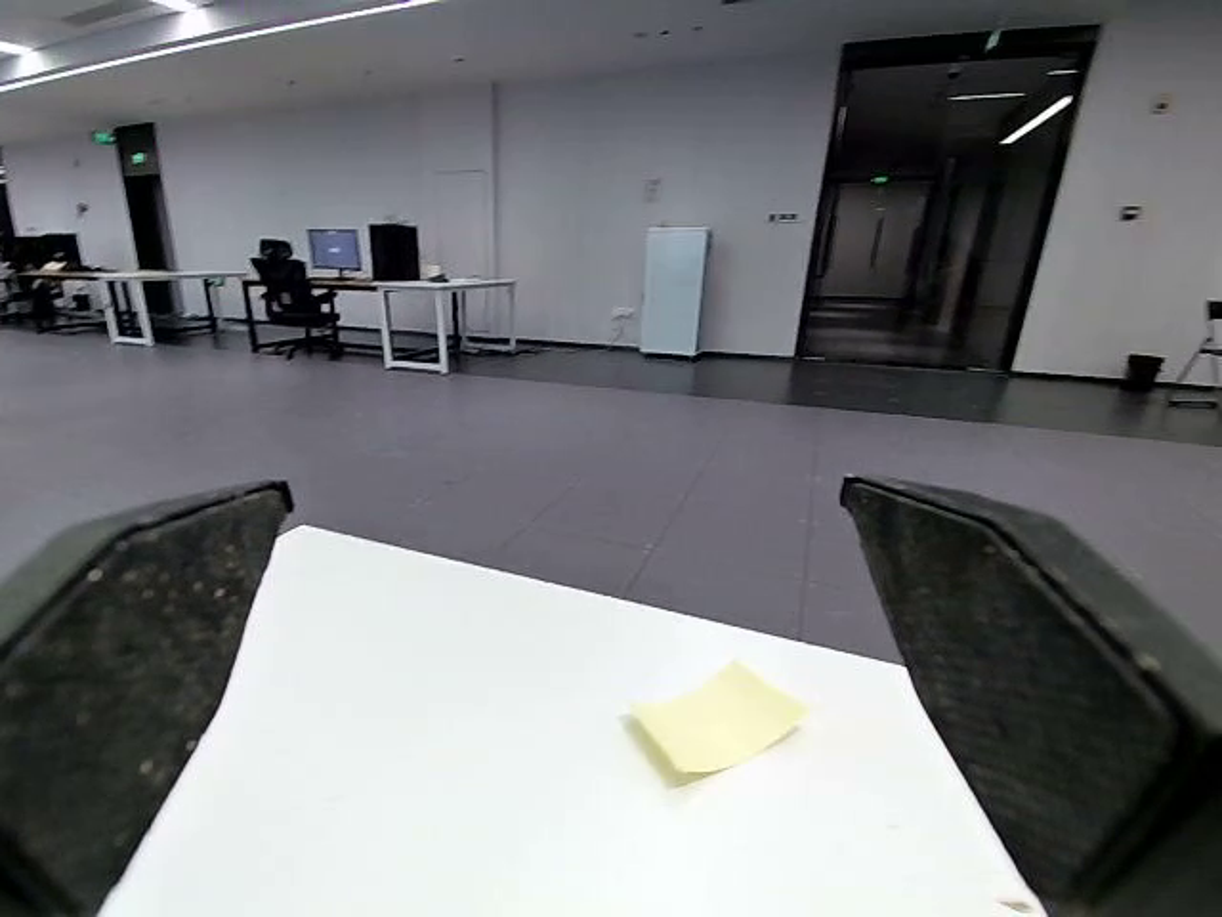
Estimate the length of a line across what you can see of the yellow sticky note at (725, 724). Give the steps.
Actual span ~ 4.8 cm
Opposite edges: (707, 682), (741, 761)
Span in the image = sqrt((741 - 707)**2 + (761 - 682)**2) = 86 px
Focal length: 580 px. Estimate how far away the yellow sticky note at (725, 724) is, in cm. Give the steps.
Distance from the camera = focal length * actual span / span in the image = 580 * 4.8 / 86 = 32.4 cm
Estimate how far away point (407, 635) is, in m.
0.38
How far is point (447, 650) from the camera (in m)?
0.36
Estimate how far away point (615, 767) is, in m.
0.28
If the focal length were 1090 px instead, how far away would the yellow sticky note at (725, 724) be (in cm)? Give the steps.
Distance from the camera = focal length * actual span / span in the image = 1090 * 4.8 / 86 = 60.8 cm
